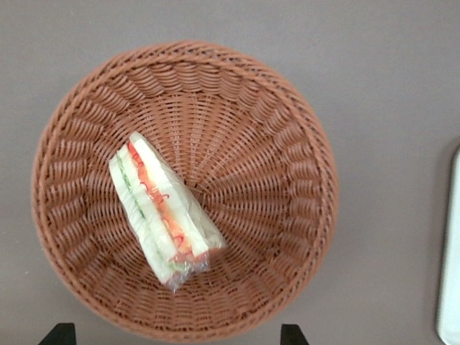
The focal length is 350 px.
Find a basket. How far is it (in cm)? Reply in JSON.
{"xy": [276, 116], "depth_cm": 32.7}
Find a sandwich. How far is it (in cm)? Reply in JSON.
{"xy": [161, 209], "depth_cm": 28.9}
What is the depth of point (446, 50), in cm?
35.1
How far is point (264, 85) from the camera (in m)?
0.301
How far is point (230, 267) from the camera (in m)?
0.391
